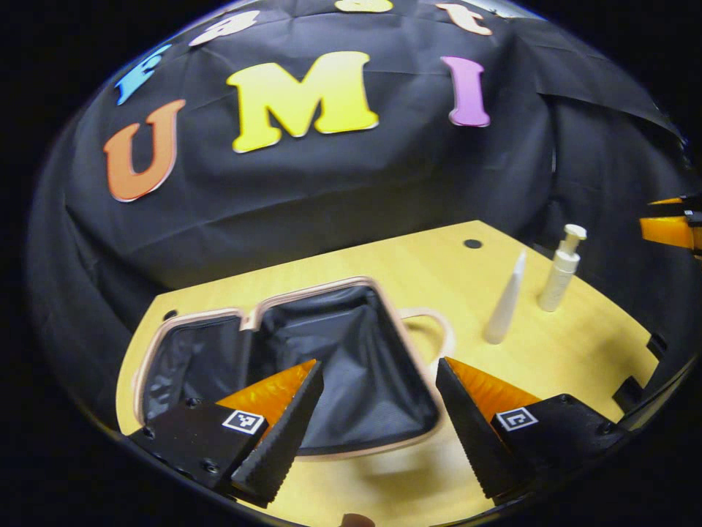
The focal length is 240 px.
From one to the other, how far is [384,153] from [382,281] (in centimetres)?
36.3

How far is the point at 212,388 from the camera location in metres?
0.24

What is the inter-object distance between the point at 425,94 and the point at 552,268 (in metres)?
0.58

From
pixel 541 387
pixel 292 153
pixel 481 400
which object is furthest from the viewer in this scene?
pixel 292 153

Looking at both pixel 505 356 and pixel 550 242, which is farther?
pixel 550 242

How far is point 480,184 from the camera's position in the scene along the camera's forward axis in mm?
618

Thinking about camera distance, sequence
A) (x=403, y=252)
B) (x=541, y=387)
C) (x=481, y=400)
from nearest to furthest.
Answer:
(x=481, y=400)
(x=541, y=387)
(x=403, y=252)

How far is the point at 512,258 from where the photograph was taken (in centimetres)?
47.7

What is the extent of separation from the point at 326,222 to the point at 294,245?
0.11m

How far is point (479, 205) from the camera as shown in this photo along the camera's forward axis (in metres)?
0.66

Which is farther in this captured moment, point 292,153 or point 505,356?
point 292,153

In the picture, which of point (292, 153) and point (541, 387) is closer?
point (541, 387)

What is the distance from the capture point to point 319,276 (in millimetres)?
542

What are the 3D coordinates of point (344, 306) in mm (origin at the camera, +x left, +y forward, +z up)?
(13, 392, -83)

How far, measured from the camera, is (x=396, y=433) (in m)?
0.20

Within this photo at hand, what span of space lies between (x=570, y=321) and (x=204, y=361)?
64.5 cm

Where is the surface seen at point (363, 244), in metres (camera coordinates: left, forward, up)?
(-0.033, 0.651, 0.062)

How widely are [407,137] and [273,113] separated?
1.138ft

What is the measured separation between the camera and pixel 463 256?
523mm

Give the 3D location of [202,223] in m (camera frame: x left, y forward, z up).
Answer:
(0.392, 0.507, 0.116)

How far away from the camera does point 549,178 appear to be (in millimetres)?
577

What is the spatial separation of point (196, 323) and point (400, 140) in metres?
0.65

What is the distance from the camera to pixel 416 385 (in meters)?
0.23
